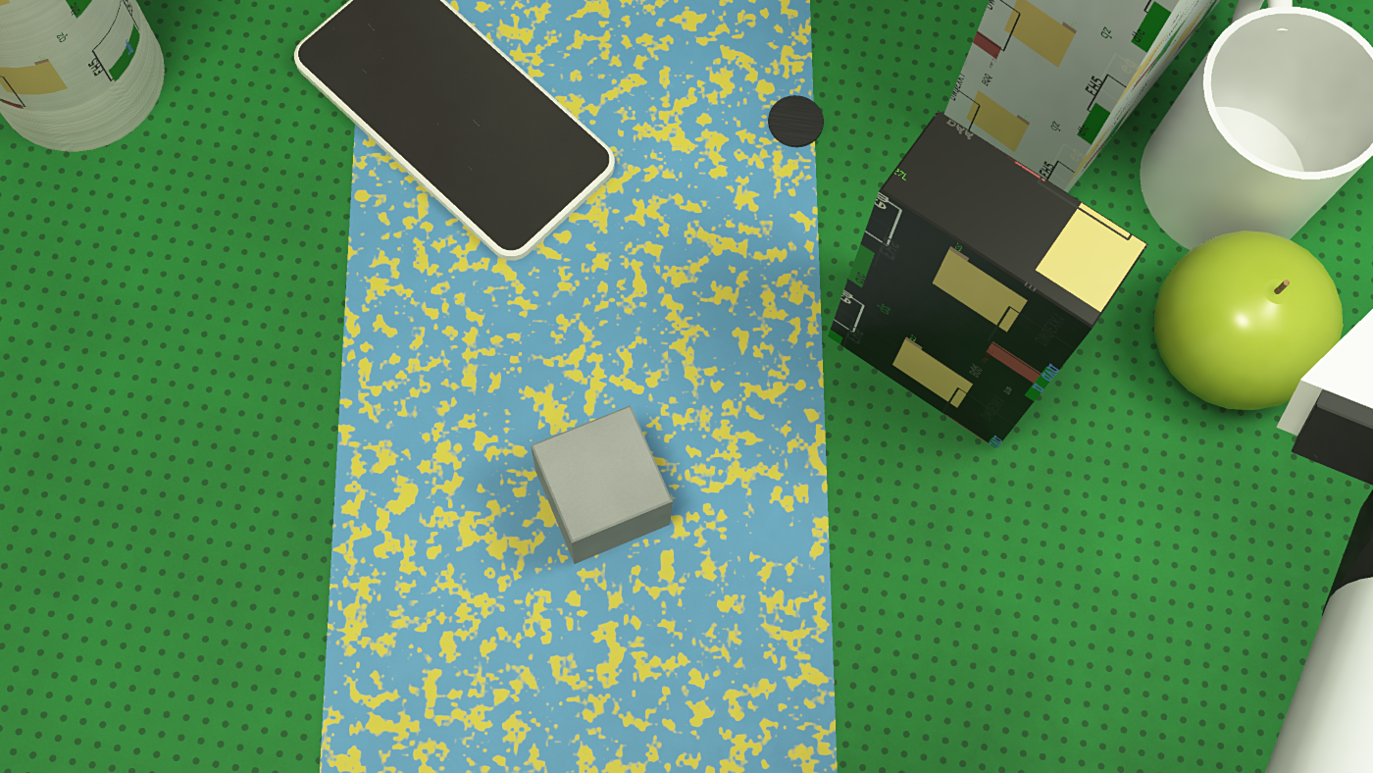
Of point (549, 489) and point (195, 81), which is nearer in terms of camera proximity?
point (549, 489)

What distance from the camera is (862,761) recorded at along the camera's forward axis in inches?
27.08

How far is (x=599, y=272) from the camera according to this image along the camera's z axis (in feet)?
2.450

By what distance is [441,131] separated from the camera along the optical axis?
0.755 metres

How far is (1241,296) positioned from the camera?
682 millimetres

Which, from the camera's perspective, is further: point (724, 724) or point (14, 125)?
point (14, 125)

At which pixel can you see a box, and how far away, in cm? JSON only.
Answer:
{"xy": [977, 280], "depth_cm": 60.4}

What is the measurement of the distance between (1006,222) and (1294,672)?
25.4 centimetres

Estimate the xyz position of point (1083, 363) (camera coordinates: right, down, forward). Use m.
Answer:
(0.174, -0.010, 0.743)

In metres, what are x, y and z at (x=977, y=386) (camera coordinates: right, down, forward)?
(0.118, 0.000, 0.684)

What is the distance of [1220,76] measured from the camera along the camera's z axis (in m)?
0.747

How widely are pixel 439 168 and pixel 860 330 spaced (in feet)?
0.658

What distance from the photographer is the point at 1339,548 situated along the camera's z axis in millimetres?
722

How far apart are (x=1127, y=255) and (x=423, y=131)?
32.5 cm

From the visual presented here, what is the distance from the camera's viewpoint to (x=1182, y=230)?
75.1cm

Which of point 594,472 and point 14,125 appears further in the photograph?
point 14,125

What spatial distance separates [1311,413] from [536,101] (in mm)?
419

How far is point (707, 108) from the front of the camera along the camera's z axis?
0.773 metres

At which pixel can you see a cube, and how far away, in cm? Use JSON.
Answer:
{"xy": [602, 484], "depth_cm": 67.3}
